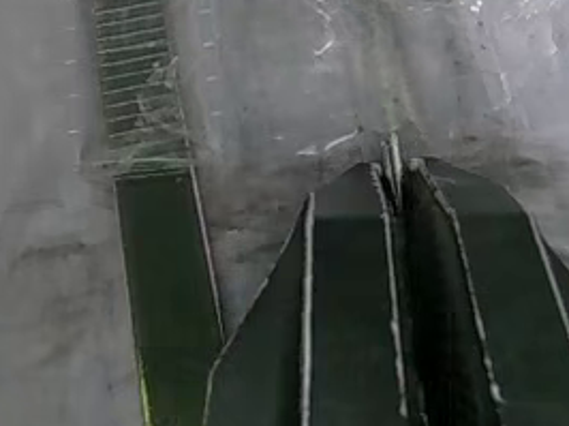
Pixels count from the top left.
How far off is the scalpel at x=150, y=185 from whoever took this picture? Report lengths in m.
about 0.102 metres

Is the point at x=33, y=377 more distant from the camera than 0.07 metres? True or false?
true

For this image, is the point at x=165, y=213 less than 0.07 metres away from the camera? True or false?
false

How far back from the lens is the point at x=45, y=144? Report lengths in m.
about 0.106 metres

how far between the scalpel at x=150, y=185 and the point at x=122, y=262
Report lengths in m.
about 0.010 metres

